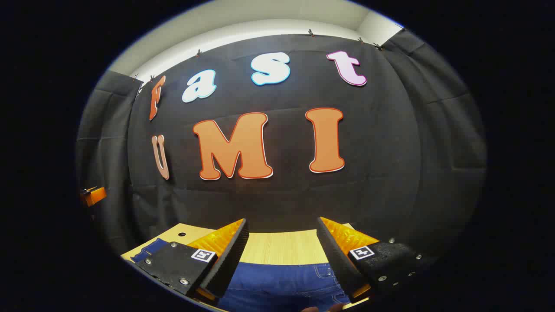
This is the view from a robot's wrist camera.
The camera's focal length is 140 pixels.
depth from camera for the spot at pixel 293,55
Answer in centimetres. approximately 54.5 centimetres
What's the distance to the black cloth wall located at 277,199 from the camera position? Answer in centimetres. approximately 58.3 centimetres
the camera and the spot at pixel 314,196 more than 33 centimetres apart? yes
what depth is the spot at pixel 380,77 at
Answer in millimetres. approximately 484 millimetres
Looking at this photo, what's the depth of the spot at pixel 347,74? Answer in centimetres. approximately 51.6 centimetres
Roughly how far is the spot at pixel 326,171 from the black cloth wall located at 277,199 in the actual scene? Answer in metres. approximately 0.248 metres
